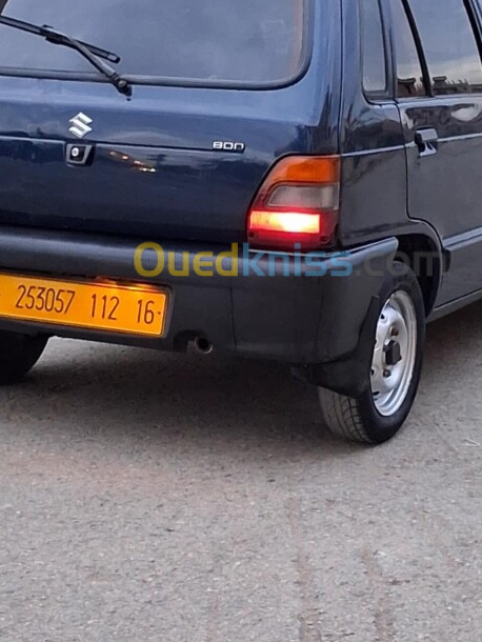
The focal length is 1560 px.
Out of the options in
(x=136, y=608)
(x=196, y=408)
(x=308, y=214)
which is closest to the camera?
(x=136, y=608)

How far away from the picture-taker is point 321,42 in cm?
489

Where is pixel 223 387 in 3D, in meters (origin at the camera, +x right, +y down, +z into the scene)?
(-0.07, 0.26, 6.06)

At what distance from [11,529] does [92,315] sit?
816 millimetres

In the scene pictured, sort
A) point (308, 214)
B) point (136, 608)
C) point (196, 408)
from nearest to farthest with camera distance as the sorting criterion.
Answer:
point (136, 608) < point (308, 214) < point (196, 408)

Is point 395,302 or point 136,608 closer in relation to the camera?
point 136,608

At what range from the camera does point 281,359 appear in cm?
485

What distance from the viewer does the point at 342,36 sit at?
4937 mm

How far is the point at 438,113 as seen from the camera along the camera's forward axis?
18.2 feet

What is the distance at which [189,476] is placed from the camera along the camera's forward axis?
5.00 meters

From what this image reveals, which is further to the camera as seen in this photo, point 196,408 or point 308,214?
point 196,408

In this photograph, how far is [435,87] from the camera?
562 centimetres

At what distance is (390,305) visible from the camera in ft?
17.3

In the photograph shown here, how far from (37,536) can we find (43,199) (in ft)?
3.84

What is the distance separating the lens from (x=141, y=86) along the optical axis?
498cm

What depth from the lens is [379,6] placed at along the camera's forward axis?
5274mm

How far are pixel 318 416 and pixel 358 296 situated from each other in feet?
2.95

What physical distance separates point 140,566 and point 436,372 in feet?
8.32

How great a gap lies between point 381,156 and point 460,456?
1057mm

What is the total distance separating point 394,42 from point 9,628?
2527mm

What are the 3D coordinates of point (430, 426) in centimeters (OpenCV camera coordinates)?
(69, 38, 564)

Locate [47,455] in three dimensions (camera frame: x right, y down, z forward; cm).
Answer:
(-63, 44, 517)
